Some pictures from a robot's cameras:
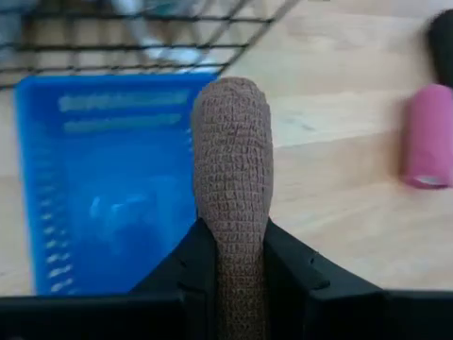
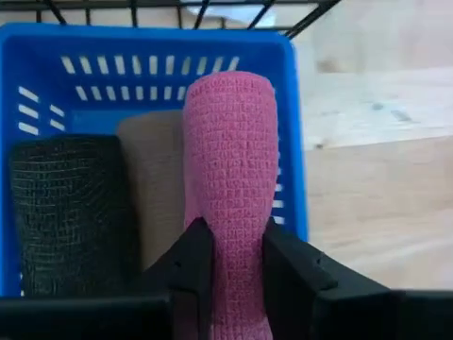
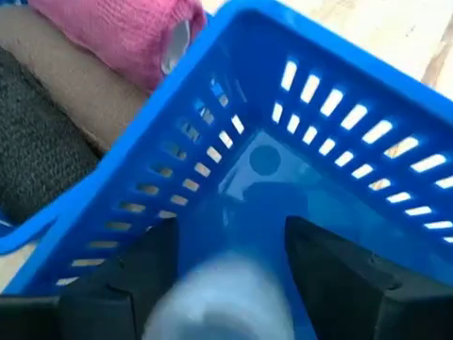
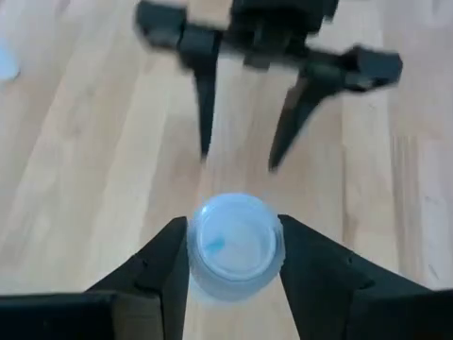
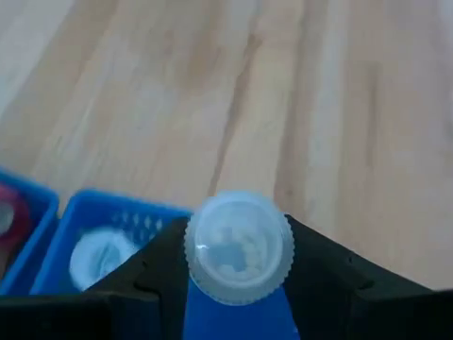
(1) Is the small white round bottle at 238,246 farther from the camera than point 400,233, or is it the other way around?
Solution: point 400,233
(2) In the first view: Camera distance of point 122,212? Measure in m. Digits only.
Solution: 0.202
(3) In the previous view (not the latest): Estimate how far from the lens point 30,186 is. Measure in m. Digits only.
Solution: 0.300
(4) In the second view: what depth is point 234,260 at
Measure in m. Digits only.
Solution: 0.090
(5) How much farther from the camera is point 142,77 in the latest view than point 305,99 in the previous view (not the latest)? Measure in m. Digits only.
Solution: 0.060
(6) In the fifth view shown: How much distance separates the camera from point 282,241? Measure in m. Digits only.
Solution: 0.087
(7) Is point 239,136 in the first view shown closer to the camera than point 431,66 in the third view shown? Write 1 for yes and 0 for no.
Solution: 1
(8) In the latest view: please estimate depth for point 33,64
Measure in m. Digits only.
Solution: 0.274
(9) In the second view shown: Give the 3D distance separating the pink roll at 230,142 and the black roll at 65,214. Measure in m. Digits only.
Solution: 0.063
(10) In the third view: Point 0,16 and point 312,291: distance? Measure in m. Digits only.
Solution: 0.184
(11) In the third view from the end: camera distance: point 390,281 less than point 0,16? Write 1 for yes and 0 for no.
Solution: 1
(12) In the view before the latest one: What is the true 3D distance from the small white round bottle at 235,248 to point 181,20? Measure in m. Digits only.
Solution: 0.164
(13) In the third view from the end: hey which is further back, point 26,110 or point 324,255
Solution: point 26,110
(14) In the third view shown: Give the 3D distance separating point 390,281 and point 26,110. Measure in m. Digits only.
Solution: 0.119
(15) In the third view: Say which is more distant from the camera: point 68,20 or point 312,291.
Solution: point 68,20
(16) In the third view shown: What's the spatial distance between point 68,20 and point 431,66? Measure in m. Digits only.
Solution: 0.243
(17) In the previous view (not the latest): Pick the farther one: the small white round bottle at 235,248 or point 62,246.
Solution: point 62,246
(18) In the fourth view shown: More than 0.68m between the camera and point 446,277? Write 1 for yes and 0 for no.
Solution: 0
